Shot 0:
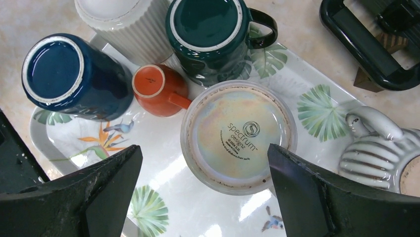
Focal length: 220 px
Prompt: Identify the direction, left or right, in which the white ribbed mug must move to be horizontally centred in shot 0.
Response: right

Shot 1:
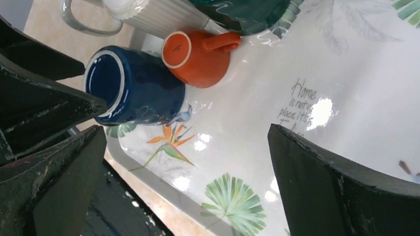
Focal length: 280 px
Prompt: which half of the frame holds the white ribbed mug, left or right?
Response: left

